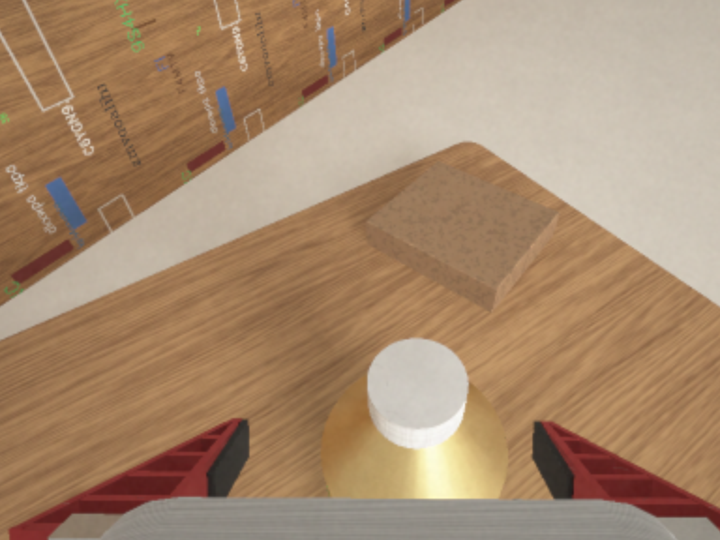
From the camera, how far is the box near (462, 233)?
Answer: 14.1 in.
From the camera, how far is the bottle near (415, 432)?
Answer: 5.5 in.
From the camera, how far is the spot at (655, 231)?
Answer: 15.2 in.
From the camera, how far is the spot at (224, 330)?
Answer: 13.5 in.
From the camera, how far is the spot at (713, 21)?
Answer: 25.8 in.
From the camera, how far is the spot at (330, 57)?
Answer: 33.4 in.
